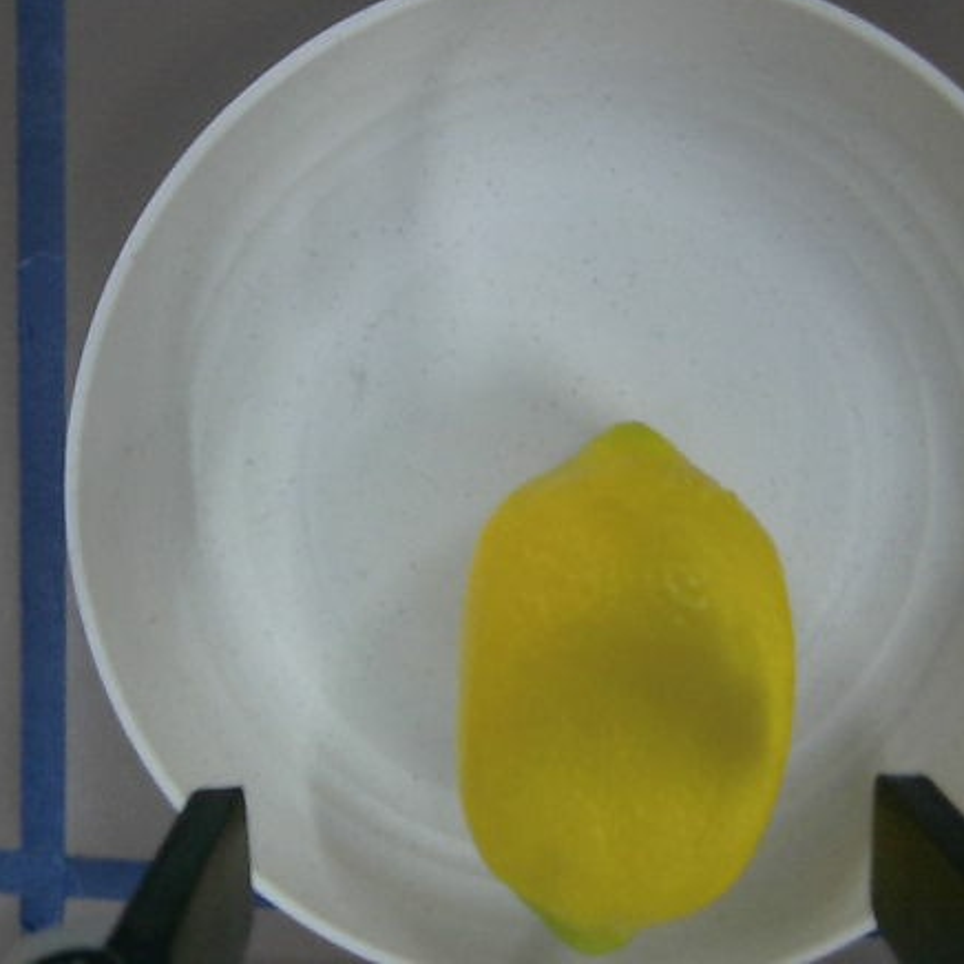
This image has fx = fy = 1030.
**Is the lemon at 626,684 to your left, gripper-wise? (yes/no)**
No

